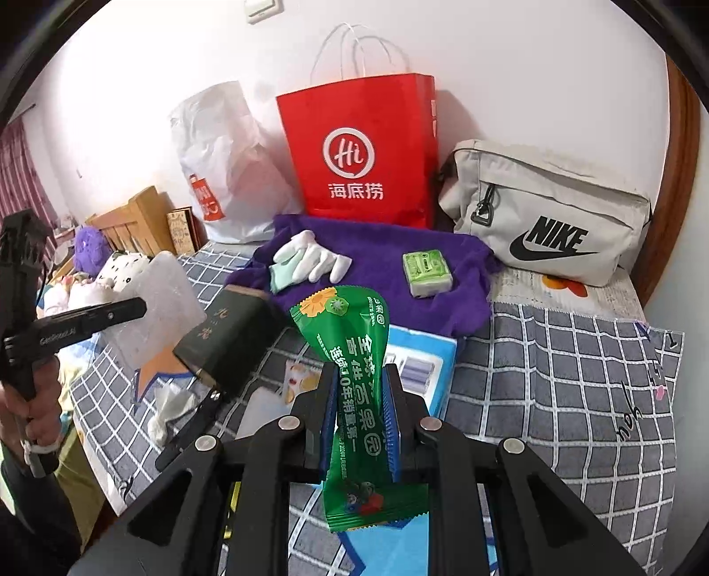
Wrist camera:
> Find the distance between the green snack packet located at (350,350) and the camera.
Approximately 123 millimetres
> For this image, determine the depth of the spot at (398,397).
Approximately 93 millimetres
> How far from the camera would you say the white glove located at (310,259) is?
Approximately 397 millimetres
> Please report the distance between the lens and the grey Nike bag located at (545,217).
Approximately 298 millimetres
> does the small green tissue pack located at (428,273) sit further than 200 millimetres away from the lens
Yes
